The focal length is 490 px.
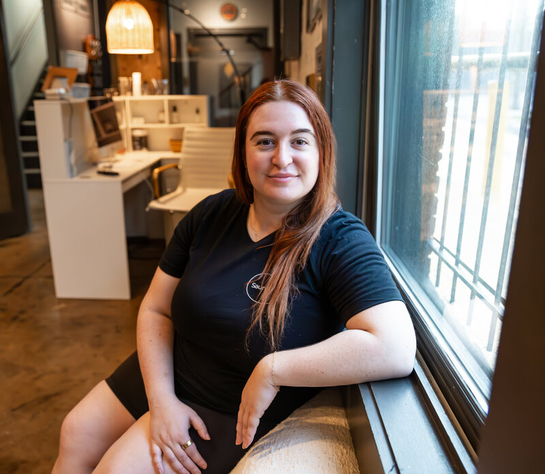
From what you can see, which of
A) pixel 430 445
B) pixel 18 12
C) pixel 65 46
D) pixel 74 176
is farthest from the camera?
pixel 18 12

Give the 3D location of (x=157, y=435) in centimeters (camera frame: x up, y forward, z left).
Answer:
(-49, 120, 28)

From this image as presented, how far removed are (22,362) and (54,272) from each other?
2.91 ft

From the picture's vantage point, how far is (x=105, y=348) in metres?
2.75

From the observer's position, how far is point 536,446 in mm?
494

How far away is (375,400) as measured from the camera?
3.26 ft

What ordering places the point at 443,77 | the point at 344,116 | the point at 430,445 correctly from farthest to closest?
the point at 344,116, the point at 443,77, the point at 430,445

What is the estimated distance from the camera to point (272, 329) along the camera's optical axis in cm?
111

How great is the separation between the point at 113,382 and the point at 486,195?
1117 millimetres

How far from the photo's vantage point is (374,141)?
5.72 feet

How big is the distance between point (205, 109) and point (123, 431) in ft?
13.4

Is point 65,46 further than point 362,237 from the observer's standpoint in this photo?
Yes

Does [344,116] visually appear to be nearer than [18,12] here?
Yes

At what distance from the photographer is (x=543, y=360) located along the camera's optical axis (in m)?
0.48

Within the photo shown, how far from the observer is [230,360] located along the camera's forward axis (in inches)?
47.0

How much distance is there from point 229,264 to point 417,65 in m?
0.78

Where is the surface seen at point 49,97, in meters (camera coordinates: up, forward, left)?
(0.92, 3.22, 1.46)

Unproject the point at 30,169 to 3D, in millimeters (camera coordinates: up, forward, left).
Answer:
(937, 6855, 3371)

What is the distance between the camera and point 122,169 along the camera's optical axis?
3.65 metres

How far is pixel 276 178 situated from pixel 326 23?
2.86 ft

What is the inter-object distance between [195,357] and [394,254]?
0.77 meters

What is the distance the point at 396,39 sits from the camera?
1.59m

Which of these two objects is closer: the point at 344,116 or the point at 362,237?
the point at 362,237
